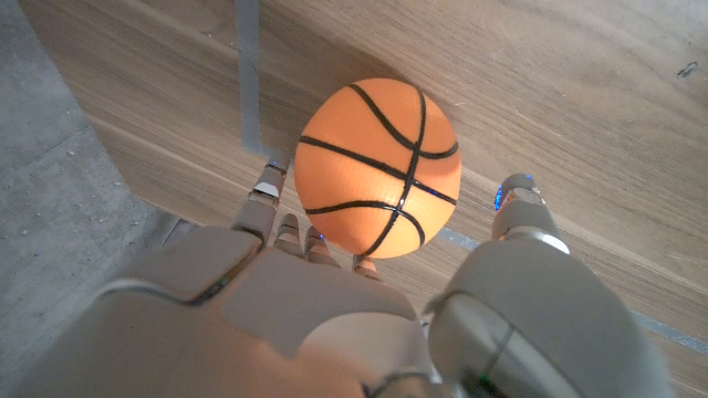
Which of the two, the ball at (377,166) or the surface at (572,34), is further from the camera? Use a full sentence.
Between the ball at (377,166) and the surface at (572,34), the object deeper in the scene is the surface at (572,34).
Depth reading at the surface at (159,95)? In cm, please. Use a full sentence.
The surface at (159,95) sits 25.8 cm from the camera.
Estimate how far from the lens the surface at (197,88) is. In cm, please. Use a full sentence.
The distance between the lens and the surface at (197,88) is 24.0 cm.
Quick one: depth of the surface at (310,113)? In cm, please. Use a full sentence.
Looking through the camera, the surface at (310,113) is about 22.7 cm away.
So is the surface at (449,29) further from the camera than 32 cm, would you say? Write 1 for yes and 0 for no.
0
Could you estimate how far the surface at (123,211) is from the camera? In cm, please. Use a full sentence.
The camera depth at the surface at (123,211) is 43.4 cm.
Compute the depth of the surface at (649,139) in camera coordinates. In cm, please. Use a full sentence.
The surface at (649,139) sits 17.4 cm from the camera.
